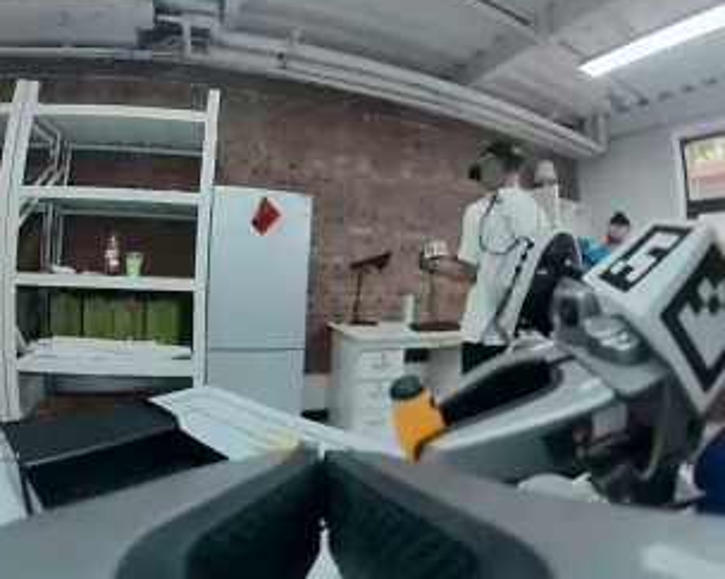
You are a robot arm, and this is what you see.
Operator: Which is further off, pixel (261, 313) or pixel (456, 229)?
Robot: Pixel (456, 229).
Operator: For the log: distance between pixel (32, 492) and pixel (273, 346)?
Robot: ~1.59 m.
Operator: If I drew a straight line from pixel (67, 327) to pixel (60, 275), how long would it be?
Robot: ~0.38 m.
